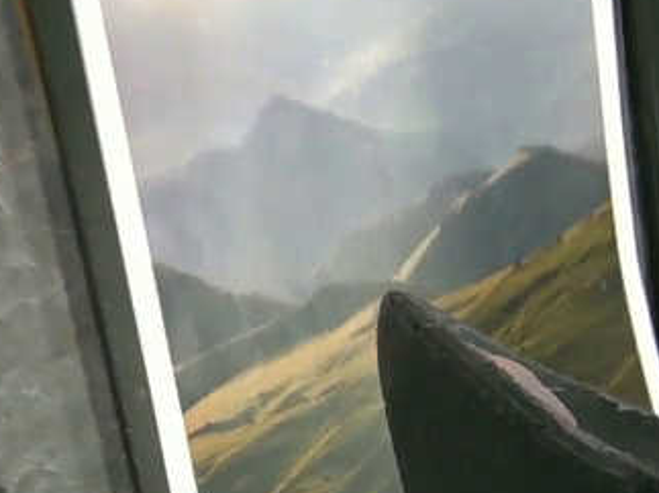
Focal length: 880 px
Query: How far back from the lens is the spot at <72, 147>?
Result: roughly 37.3 centimeters
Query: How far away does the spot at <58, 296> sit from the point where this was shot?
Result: roughly 39.5 centimeters
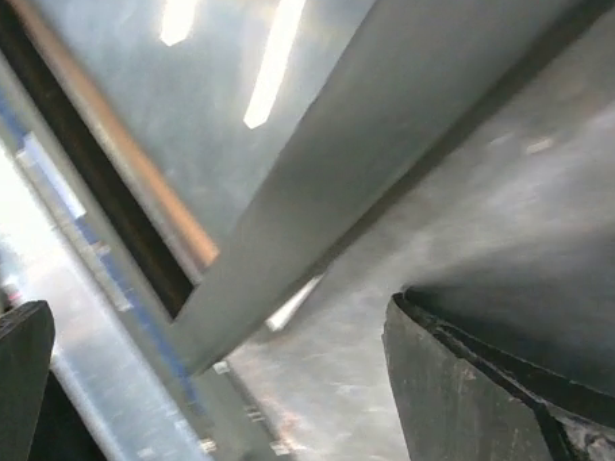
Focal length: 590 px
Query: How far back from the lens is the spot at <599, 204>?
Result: roughly 10.5 centimeters
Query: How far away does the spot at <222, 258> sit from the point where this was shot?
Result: roughly 20.4 centimeters
